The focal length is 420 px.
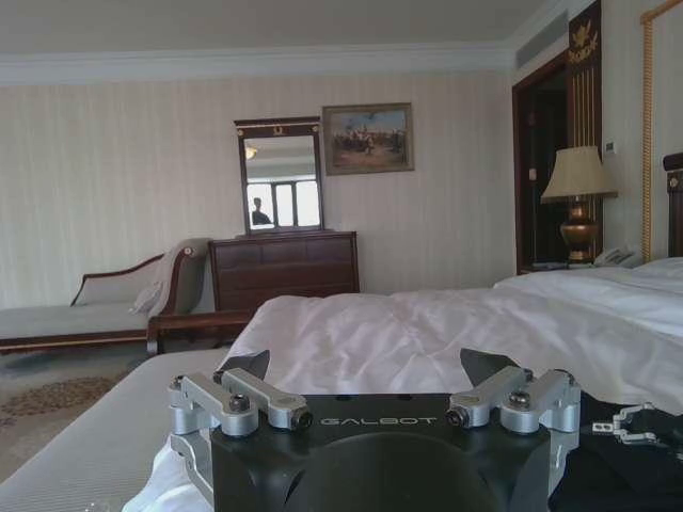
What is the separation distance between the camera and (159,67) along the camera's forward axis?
353.5 centimetres

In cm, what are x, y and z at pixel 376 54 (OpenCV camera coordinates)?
(29.2, -183.1, 369.6)

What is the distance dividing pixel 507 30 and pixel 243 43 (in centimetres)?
221.3

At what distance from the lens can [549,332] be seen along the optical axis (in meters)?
1.094

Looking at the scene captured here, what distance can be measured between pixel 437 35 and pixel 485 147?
1061 mm

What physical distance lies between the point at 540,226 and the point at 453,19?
1.912 m

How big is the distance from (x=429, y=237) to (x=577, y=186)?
1538 mm

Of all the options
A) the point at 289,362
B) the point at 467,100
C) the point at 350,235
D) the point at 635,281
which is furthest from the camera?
the point at 467,100

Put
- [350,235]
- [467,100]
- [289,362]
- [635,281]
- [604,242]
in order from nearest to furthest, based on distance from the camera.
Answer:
[289,362], [635,281], [604,242], [350,235], [467,100]

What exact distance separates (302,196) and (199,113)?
114.2 cm

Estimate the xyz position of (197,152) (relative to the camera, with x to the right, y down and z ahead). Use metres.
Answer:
(-1.265, -0.963, 3.662)

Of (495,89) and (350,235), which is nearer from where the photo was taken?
(350,235)

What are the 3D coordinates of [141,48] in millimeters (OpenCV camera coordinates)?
(-1630, -1731, 3378)

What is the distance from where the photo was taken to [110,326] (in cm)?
296.6

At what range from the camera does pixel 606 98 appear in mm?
2673

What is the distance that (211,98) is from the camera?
11.918ft

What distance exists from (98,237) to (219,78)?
1.735 meters

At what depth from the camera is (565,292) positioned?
1544 millimetres

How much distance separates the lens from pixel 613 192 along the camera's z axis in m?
2.512

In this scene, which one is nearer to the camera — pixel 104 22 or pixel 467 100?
pixel 104 22

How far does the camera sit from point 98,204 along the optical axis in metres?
3.624

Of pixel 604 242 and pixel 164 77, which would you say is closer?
pixel 604 242

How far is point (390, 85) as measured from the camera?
12.340 ft
